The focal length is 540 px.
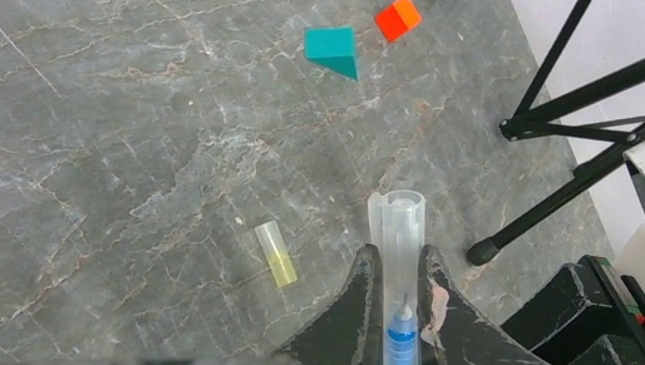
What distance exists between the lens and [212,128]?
1.104 ft

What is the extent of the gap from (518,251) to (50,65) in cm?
39.6

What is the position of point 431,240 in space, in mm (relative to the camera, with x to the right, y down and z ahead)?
(87, 46, 423)

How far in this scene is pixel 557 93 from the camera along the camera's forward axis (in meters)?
0.648

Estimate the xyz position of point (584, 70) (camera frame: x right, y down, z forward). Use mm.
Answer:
(318, -137, 622)

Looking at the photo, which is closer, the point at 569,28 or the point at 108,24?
the point at 108,24

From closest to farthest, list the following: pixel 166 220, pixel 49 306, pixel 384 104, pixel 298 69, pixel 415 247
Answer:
pixel 415 247
pixel 49 306
pixel 166 220
pixel 298 69
pixel 384 104

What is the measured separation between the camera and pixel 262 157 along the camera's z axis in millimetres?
351

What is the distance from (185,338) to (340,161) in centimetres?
16.1

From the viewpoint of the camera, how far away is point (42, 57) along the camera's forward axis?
0.291 metres

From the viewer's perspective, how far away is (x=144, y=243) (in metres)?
0.292

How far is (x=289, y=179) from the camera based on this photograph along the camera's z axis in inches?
14.07

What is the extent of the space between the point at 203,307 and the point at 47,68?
14.2cm

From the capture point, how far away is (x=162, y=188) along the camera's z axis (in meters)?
0.307

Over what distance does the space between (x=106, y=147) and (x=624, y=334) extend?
254 millimetres

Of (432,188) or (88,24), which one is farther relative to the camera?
(432,188)

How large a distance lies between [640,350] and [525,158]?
0.428 m

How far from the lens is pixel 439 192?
0.448 m

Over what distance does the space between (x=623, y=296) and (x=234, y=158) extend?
0.772 feet

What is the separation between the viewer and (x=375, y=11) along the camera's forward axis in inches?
18.37

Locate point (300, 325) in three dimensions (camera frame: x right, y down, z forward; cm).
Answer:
(-1.2, 8.6, 33.1)

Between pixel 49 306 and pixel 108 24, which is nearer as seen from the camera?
pixel 49 306

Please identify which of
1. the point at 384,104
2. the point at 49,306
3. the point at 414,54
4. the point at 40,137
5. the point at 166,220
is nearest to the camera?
the point at 49,306
